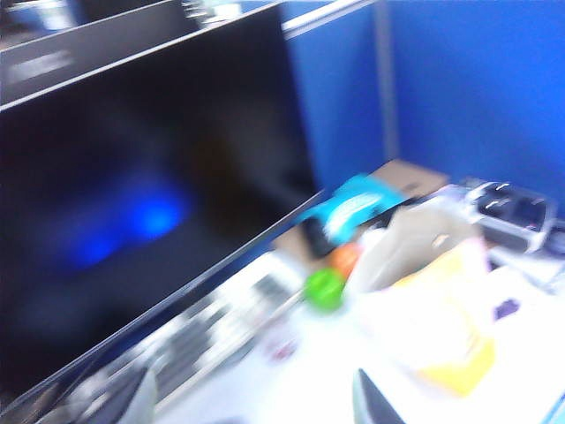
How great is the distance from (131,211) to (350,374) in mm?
442

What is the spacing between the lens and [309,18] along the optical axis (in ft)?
2.644

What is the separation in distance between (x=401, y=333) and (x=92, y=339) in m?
0.446

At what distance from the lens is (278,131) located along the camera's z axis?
0.673 m

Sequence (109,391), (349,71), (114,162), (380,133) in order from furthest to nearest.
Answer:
(380,133), (349,71), (109,391), (114,162)

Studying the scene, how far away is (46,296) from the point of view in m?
0.529

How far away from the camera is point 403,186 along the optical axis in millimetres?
1031

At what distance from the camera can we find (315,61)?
2.723 ft

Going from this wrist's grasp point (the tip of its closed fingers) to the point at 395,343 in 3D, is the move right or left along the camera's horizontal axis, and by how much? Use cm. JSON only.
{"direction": "right", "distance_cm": 15.2}

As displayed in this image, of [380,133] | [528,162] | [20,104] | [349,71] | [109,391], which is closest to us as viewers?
[20,104]

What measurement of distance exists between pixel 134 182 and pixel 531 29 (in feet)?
2.252

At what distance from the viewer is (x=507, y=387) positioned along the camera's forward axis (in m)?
0.609

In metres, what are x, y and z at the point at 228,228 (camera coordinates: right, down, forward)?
(-0.106, 0.026, 0.683)

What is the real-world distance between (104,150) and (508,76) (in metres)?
0.707

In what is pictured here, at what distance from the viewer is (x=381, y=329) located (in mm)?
529

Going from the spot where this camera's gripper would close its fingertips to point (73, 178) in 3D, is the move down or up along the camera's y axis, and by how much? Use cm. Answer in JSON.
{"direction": "up", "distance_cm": 8.0}

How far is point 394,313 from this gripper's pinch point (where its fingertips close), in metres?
0.440

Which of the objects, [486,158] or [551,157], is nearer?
[551,157]

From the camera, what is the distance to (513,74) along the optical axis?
0.741 m

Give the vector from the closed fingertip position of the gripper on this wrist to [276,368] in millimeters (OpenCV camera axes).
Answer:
(-14, 241, 624)

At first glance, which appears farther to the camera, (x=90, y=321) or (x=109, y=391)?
(x=109, y=391)

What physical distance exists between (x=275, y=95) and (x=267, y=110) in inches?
1.11

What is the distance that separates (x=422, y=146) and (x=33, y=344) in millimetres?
903

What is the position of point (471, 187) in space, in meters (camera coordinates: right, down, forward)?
(0.409, -0.057, 0.906)

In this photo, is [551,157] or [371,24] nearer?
[551,157]

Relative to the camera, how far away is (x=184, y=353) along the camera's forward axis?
733 mm

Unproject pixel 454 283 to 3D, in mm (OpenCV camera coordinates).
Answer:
(206, 88, 504)
